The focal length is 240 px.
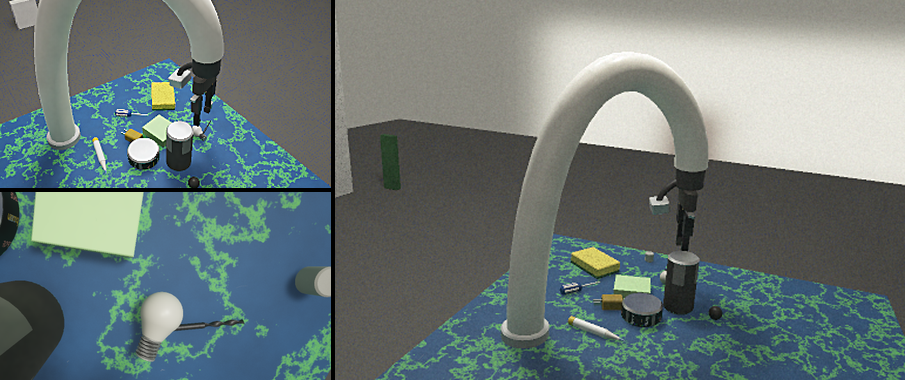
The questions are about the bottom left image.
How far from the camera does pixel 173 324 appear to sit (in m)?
0.172

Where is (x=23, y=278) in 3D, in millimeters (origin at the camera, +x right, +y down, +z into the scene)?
(-112, -6, 175)

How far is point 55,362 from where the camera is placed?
0.610ft

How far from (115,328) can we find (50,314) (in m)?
0.059

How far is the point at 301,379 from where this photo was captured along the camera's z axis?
232 millimetres

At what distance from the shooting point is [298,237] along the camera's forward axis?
21.8cm

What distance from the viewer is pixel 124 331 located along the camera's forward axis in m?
0.196

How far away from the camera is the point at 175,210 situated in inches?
7.69

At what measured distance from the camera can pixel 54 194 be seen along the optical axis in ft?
0.499

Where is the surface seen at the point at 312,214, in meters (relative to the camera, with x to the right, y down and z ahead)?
(0.114, -0.055, 0.218)

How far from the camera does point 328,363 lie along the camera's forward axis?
0.235 meters

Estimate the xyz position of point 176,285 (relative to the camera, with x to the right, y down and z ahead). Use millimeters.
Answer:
(8, 0, 201)

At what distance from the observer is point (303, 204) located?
216 mm
